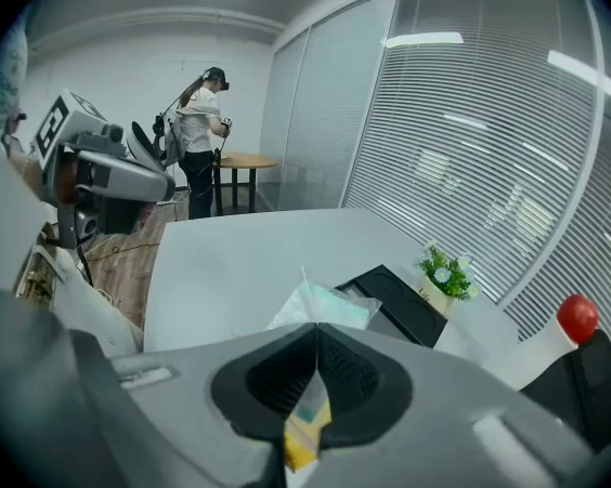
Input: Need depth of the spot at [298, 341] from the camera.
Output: 3.4 inches
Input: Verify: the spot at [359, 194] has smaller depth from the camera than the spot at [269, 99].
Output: Yep
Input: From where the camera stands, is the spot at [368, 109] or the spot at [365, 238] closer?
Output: The spot at [365, 238]
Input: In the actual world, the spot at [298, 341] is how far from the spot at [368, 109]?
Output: 47.5 inches
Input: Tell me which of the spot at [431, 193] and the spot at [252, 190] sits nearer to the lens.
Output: The spot at [431, 193]
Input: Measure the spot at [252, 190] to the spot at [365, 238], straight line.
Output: 66.9 inches
